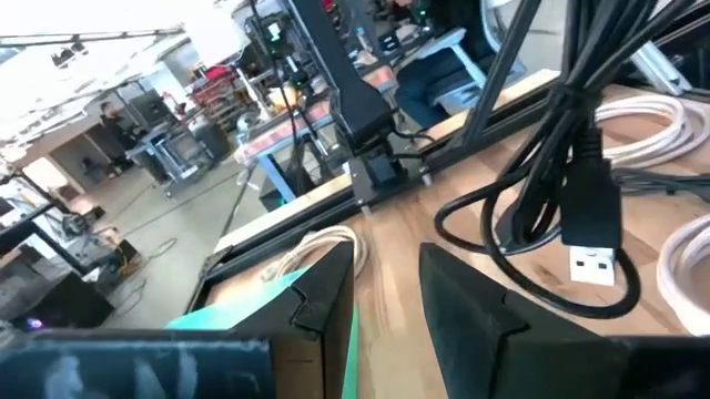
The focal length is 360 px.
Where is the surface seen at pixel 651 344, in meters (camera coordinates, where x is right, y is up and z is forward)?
(0.029, -0.014, 0.035)

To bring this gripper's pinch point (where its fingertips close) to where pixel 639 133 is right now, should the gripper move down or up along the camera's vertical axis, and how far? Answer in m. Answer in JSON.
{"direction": "up", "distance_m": 0.103}

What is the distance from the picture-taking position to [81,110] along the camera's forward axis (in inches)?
177.70

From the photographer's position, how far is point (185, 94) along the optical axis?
4.996m

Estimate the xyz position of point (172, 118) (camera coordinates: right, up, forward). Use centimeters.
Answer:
(-262.0, 119.8, 504.5)

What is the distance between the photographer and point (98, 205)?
4.630 meters

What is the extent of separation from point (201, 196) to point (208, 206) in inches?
23.77

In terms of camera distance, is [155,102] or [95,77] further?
[155,102]

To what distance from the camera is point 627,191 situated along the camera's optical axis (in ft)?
1.190

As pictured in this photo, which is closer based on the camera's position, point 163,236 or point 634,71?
point 634,71

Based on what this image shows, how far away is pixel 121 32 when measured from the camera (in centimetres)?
445.5

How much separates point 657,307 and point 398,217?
0.325 m

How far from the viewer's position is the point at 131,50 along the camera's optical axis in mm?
4554

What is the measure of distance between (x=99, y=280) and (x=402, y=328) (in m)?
4.153

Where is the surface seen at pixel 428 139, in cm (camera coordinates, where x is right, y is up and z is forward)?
(12.4, 11.1, 63.0)

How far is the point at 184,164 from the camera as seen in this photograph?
208.58 inches

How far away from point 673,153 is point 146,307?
10.898 ft

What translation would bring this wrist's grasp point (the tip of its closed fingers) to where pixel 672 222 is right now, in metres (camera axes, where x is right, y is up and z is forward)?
(0.269, 0.002, 0.205)

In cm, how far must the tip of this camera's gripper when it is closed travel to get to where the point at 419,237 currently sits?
37.3

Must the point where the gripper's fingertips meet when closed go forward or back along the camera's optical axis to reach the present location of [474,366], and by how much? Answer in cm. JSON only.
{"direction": "back", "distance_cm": 4.0}

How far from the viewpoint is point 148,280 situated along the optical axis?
3.332 m

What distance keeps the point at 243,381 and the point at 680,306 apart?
0.309 metres

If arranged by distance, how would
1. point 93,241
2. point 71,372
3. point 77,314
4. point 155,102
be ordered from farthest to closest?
point 155,102 → point 93,241 → point 77,314 → point 71,372

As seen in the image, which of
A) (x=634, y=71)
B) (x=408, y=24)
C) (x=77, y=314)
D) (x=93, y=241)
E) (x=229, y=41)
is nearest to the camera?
(x=634, y=71)

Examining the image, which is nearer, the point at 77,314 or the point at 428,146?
the point at 428,146

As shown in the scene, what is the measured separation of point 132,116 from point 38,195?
5.466 ft

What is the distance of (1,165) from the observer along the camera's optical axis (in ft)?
11.786
